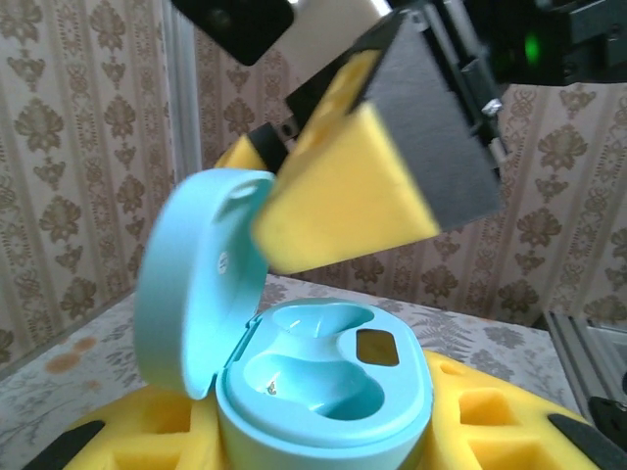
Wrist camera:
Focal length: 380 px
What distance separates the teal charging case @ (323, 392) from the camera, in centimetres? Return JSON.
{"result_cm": 6.8}
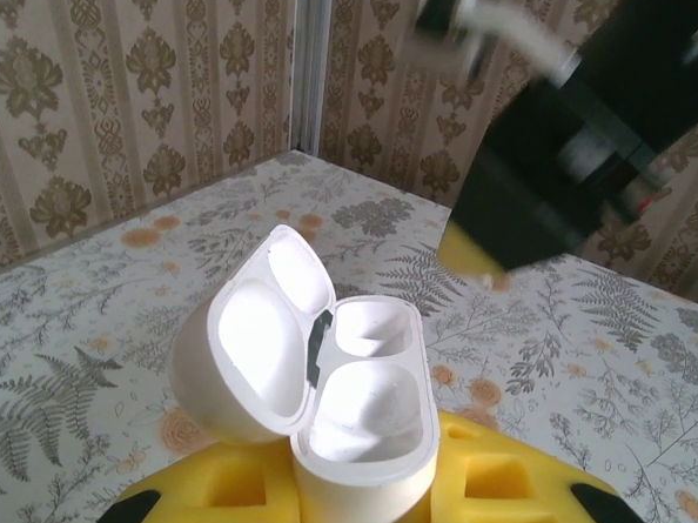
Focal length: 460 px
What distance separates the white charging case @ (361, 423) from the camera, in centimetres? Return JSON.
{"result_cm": 7.0}
